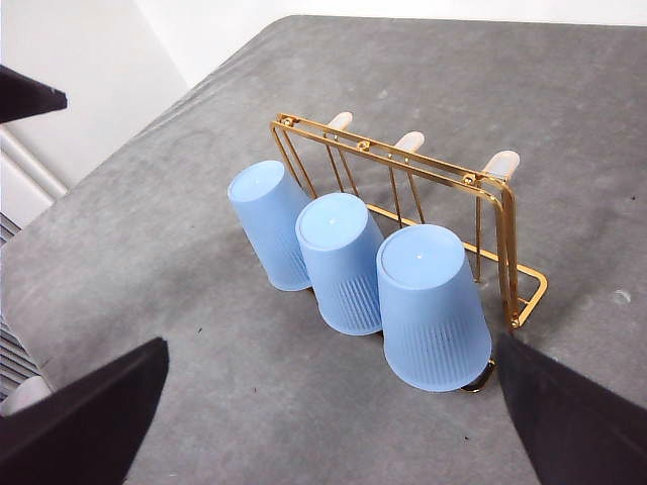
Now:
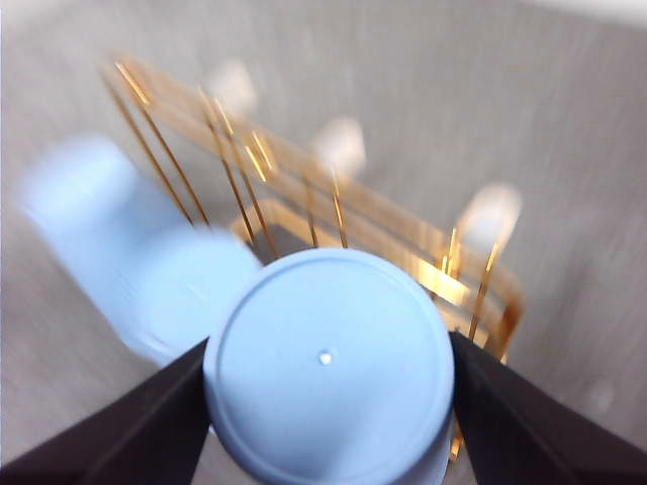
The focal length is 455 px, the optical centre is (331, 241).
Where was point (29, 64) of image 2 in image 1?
[181, 124]
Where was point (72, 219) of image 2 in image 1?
[259, 193]
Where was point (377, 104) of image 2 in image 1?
[440, 119]
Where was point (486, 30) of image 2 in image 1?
[526, 53]
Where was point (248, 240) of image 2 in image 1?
hidden
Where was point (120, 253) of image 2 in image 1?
[283, 213]
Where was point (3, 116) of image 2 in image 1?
[169, 161]
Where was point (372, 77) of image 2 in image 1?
[435, 100]
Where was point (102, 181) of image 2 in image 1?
[272, 171]
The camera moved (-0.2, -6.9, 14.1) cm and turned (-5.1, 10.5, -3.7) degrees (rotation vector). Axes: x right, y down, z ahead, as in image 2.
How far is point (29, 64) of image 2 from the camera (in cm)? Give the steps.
In image 1: (181, 124)
Lens distortion: small
With the camera's turn undone = (181, 124) rotated by (5.1, -10.5, 3.7) degrees = (86, 54)
Parallax in x = 86 - 29 = 57 px
Pixels from centre = 86 - 331 = -245 px
Depth = (focal length * move right - pixels from centre * move ahead) / parallax = (455 * (-0.2) - (-245) * 14.1) / 57 = (-91 - (-3454.5)) / 57 = 3363.5 / 57 = 59.0 cm
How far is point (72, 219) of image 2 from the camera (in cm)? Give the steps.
In image 1: (259, 193)
Lens distortion: small
With the camera's turn undone = (259, 193) rotated by (5.1, -10.5, 3.7) degrees = (173, 140)
Parallax in x = 173 - 72 = 101 px
Pixels from centre = 173 - 331 = -158 px
Depth = (focal length * move right - pixels from centre * move ahead) / parallax = (455 * (-0.2) - (-158) * 14.1) / 101 = (-91 - (-2227.8)) / 101 = 2136.8 / 101 = 21.2 cm
